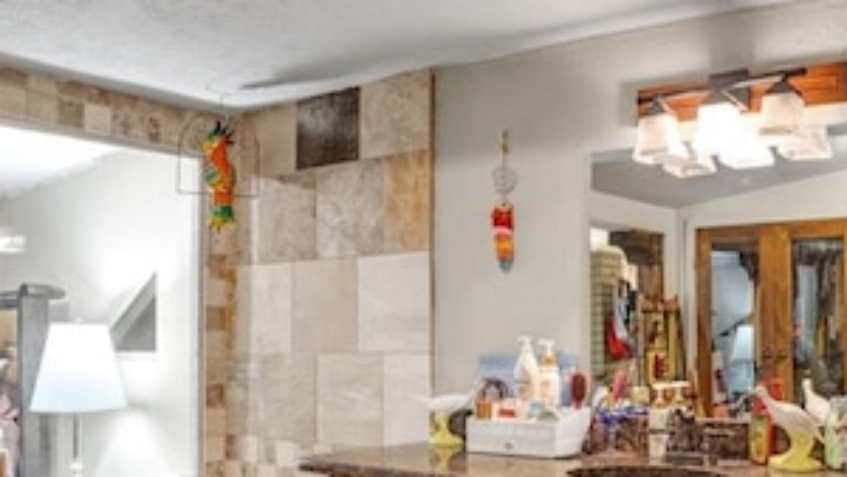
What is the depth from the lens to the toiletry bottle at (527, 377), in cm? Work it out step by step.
Edges: (528, 336), (522, 418)
Actual size across the line of sight ≈ 24.0 cm
Size in pixels = √((528 − 522)² + (418 − 336)²) = 82 px
Focal length ≈ 920 px
Depth = focal length × actual size / size in pixels = 920 × 24.0 / 82 = 269.3 cm
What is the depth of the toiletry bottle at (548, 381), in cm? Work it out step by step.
Edges: (549, 339), (546, 412)
Actual size across the line of sight ≈ 21.3 cm
Size in pixels = √((549 − 546)² + (412 − 339)²) = 73 px
Depth = focal length × actual size / size in pixels = 920 × 21.3 / 73 = 268.4 cm
